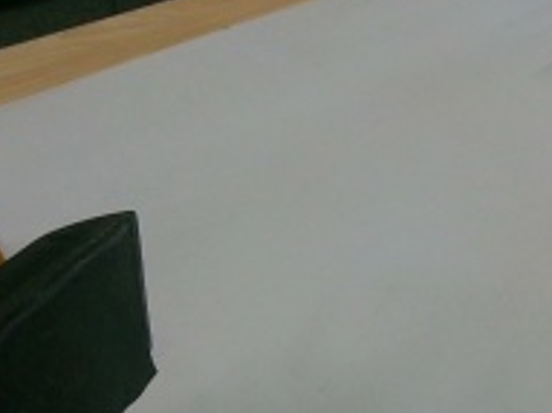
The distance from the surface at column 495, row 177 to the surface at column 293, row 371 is 163 mm.
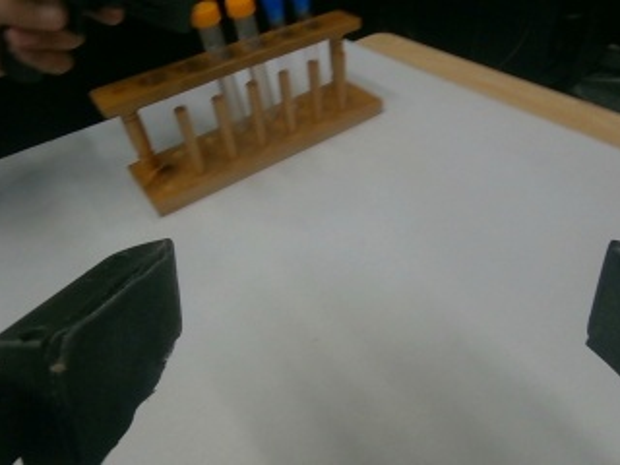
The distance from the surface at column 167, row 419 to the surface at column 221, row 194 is 184 mm.
